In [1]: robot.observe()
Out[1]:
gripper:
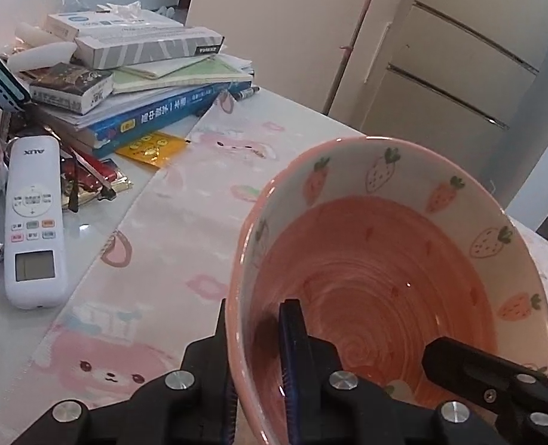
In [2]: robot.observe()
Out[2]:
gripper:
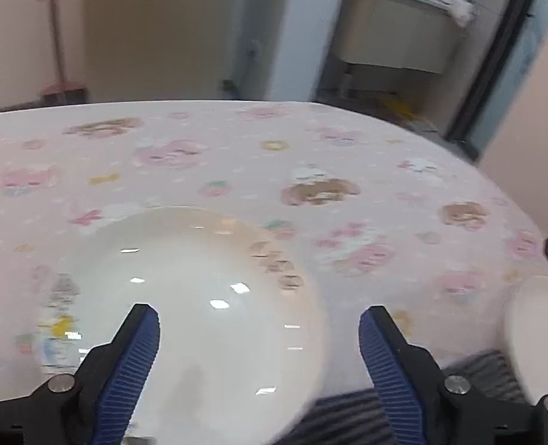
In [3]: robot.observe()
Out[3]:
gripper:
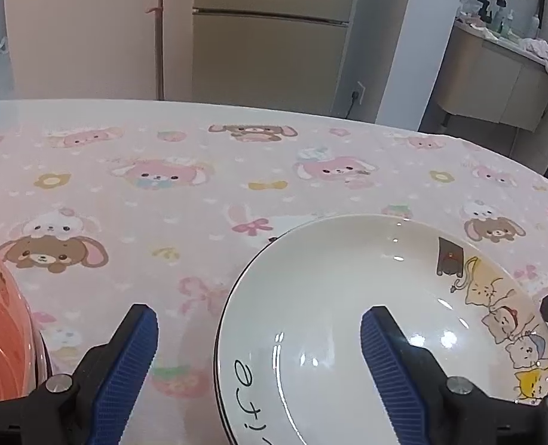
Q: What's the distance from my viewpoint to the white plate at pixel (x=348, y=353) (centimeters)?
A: Roughly 19.6 cm.
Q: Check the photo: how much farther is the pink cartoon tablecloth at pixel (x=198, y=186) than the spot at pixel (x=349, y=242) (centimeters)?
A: Depth difference is 8.2 cm.
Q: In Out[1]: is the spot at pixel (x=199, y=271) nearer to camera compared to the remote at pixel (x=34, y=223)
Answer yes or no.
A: No
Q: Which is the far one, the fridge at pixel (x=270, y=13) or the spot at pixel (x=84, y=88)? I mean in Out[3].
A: The spot at pixel (x=84, y=88) lies farther out.
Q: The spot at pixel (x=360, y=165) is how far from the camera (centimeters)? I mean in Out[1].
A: It's about 12.0 cm away.
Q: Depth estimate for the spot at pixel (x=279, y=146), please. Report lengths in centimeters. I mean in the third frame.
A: Depth: 38.8 cm.
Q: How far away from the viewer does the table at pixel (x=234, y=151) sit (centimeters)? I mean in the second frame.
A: It's 43.7 cm away.
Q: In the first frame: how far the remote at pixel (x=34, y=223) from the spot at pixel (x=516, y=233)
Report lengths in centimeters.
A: The distance is about 25.2 cm.
